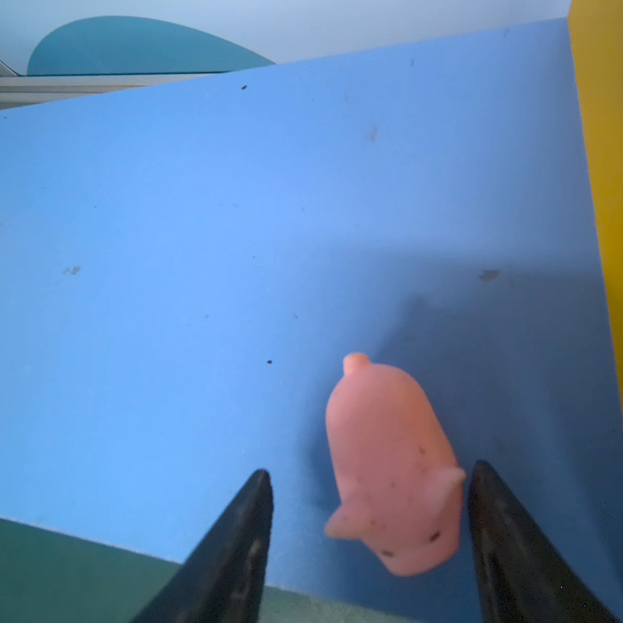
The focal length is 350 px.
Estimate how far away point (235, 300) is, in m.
0.139
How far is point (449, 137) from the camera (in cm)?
14.0
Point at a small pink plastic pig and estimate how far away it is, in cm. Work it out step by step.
Position in the image: (398, 474)
Endpoints: (333, 464), (457, 465)
Size in the image = sqrt((457 - 333)^2 + (465 - 464)^2) = 124 px
True size ≈ 3.1 cm
Depth = focal length * true size / size in the image = 350 * 3.1 / 124 = 8.8 cm
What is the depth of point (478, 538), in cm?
8.8
